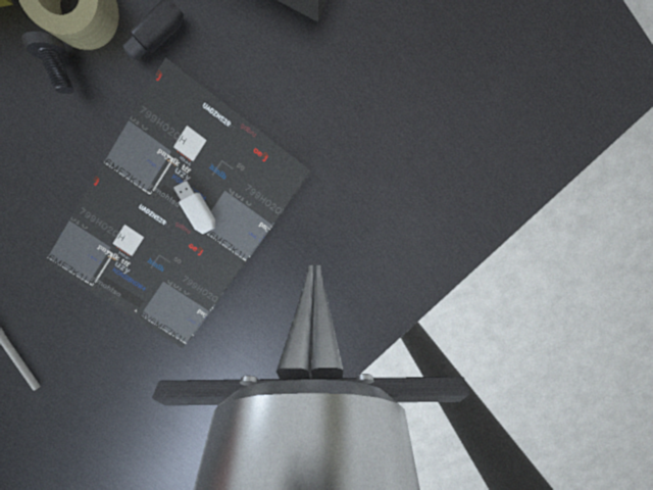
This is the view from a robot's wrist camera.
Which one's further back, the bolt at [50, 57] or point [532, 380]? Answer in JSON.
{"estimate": "point [532, 380]"}
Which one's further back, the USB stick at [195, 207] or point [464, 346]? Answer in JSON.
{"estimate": "point [464, 346]"}
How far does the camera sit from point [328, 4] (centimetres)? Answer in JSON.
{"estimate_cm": 20.2}
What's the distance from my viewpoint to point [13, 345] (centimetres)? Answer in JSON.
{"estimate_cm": 24.6}
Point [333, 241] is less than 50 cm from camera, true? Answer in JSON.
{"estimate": true}
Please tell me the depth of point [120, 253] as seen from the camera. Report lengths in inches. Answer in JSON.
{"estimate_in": 8.6}
